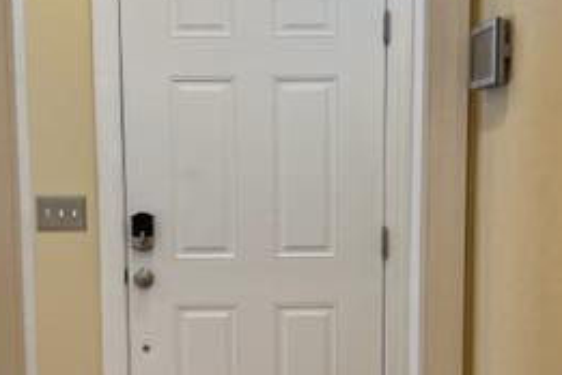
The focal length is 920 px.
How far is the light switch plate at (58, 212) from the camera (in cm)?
319.1
